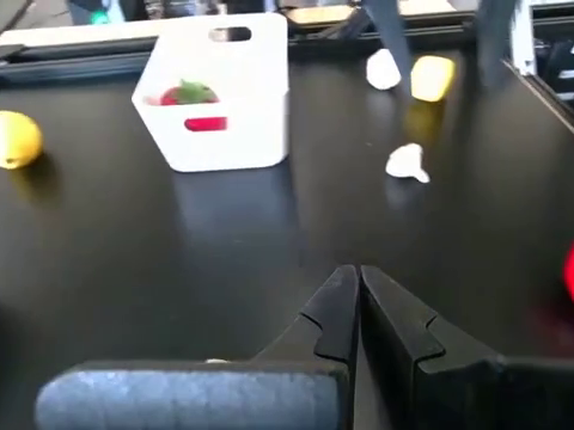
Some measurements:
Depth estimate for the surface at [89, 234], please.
The depth is 36.1 centimetres.
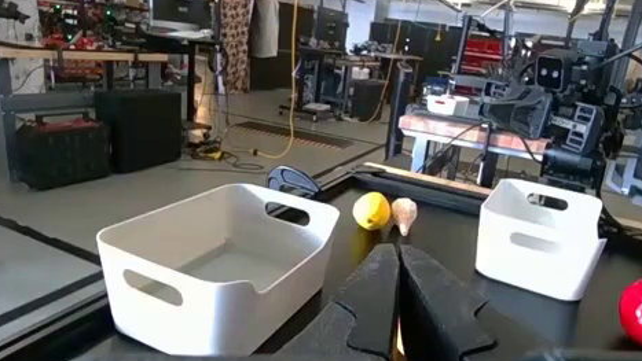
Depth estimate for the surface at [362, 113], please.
The depth is 545.8 centimetres.
